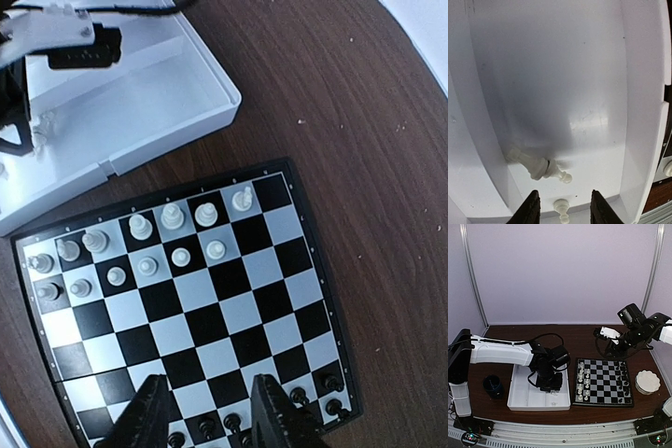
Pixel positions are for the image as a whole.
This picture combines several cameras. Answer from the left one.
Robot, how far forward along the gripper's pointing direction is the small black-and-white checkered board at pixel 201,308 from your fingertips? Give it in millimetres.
Roughly 152 millimetres.

